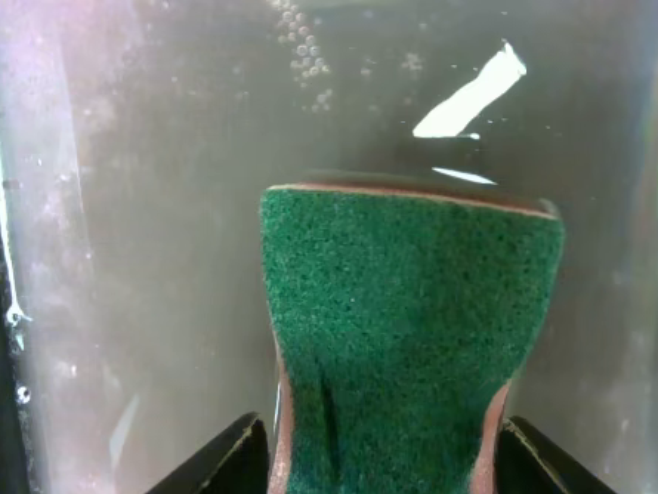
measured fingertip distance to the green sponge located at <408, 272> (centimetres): 3.5
